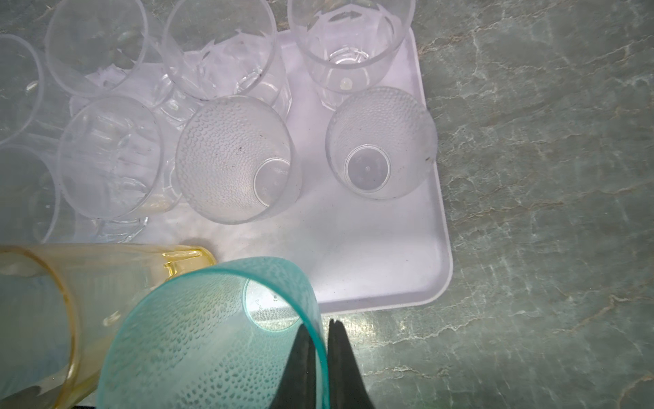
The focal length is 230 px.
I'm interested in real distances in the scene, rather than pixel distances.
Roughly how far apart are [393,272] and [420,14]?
0.823 feet

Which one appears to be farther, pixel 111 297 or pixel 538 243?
pixel 538 243

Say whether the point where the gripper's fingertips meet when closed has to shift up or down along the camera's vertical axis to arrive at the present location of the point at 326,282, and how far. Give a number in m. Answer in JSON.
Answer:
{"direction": "down", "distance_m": 0.023}

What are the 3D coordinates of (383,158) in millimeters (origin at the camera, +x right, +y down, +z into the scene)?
(63, -41, 229)

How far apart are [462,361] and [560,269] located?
4.73 inches

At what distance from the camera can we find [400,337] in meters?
0.220

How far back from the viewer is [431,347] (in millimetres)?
217

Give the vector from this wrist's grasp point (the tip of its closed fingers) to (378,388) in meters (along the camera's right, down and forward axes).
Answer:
(0.057, 0.116, 0.125)

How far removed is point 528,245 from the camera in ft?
0.705

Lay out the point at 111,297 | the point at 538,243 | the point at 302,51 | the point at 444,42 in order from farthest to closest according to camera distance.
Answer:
the point at 444,42 > the point at 538,243 > the point at 302,51 > the point at 111,297

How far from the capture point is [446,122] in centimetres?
23.0

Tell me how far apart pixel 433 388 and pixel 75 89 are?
1.275ft

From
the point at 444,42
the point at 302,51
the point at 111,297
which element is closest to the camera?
the point at 111,297

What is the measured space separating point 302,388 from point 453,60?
0.287 m

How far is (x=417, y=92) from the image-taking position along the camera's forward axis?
224 mm

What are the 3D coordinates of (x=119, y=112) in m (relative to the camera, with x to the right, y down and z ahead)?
(-0.146, -0.062, 0.167)

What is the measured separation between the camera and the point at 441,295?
219 mm

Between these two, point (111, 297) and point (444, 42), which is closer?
point (111, 297)

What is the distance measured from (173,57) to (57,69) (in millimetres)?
92

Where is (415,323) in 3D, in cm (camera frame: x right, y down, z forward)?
(9.2, 10.8, 21.9)

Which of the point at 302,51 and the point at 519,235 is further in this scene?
the point at 519,235

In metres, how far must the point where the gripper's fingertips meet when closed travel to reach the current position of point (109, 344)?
0.104

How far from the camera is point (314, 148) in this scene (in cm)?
23.8

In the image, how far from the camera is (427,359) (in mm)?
216

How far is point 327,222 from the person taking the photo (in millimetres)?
232

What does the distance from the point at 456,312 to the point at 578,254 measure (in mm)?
121

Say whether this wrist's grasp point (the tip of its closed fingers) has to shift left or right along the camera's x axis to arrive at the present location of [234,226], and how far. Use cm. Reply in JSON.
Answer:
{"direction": "left", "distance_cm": 8.9}
